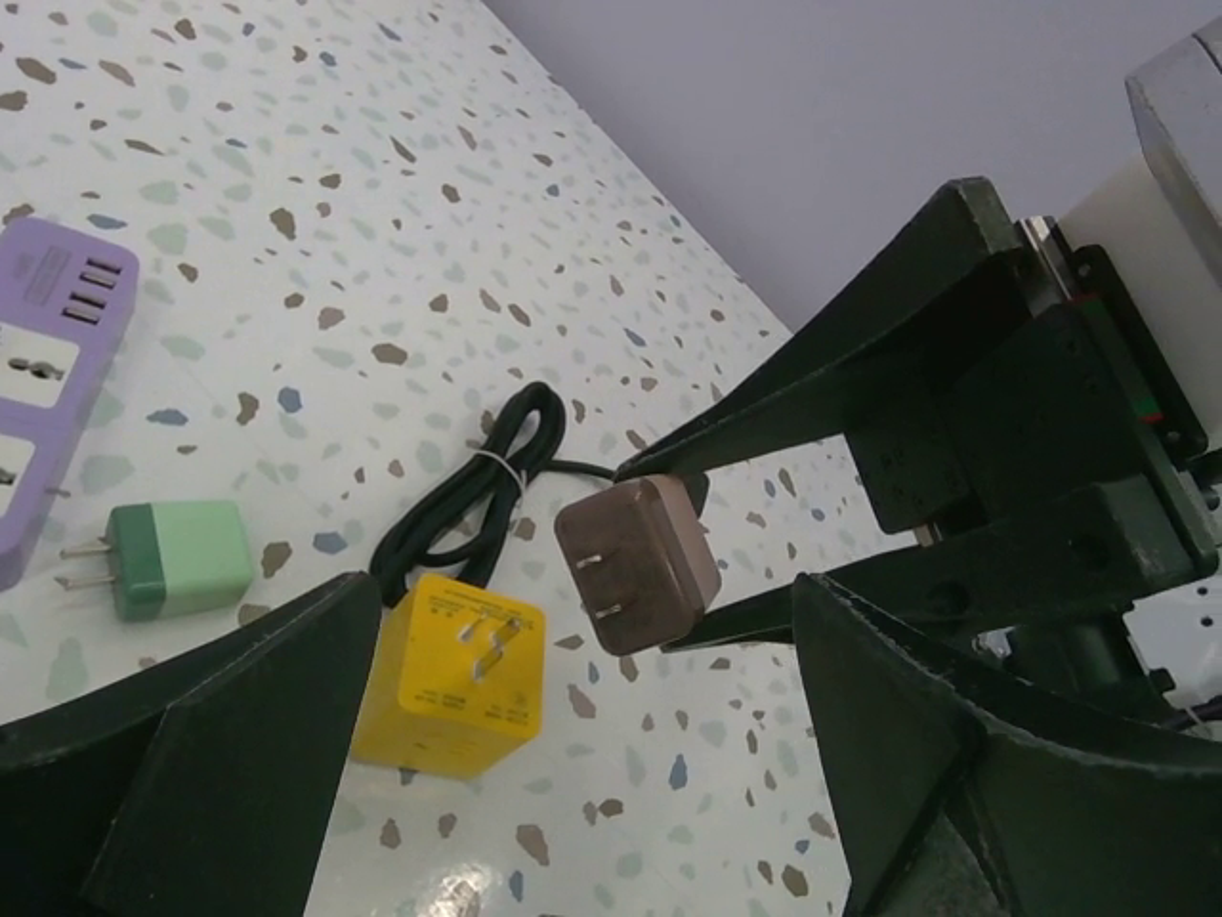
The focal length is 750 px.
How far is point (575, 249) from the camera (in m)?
0.598
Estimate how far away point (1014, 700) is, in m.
0.083
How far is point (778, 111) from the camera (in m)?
0.686
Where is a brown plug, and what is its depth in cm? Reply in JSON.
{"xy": [636, 564], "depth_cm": 18.6}
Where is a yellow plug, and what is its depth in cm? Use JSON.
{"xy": [449, 673], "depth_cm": 28.7}
